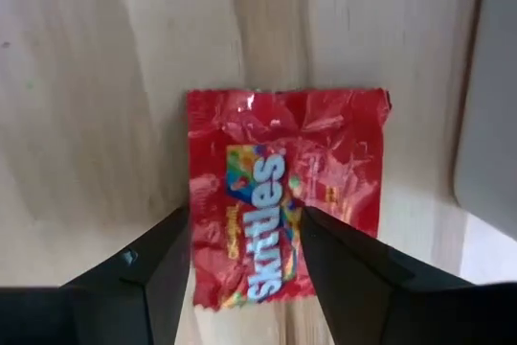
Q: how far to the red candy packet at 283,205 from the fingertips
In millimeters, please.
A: 12 millimeters
